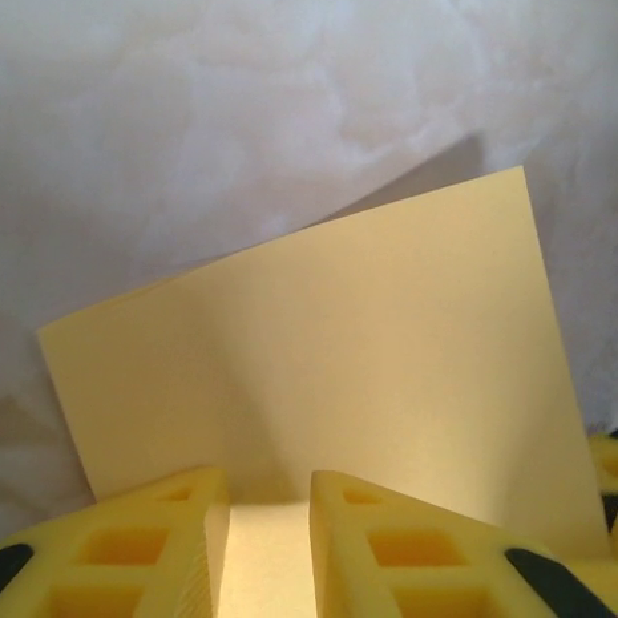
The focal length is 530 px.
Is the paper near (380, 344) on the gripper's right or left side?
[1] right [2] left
1
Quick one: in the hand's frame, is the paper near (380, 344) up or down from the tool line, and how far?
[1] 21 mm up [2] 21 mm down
1
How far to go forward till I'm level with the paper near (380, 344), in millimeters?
18 mm
